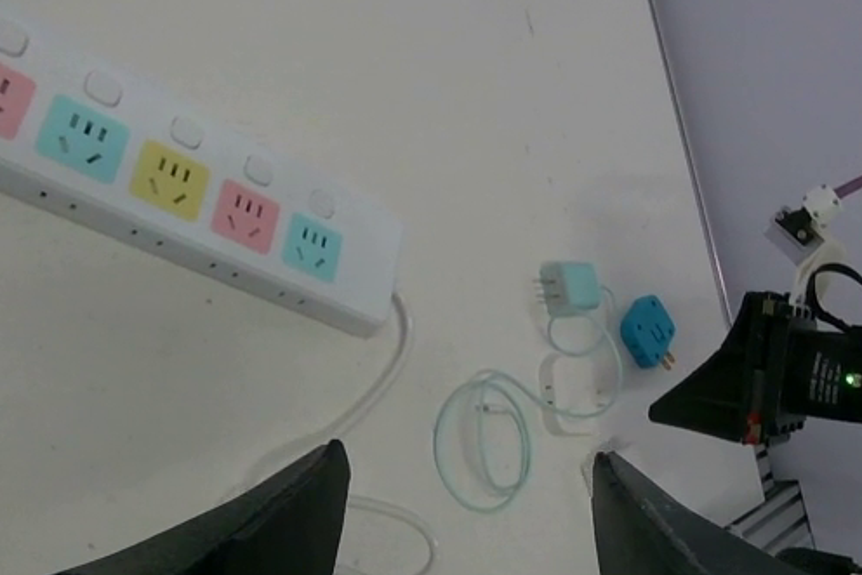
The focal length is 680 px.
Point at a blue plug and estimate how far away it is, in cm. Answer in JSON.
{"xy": [645, 325], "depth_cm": 65.9}
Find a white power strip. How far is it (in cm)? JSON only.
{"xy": [47, 125], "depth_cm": 31.5}
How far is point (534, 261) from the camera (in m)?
0.585
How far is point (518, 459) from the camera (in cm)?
53.4
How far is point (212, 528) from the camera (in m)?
0.096
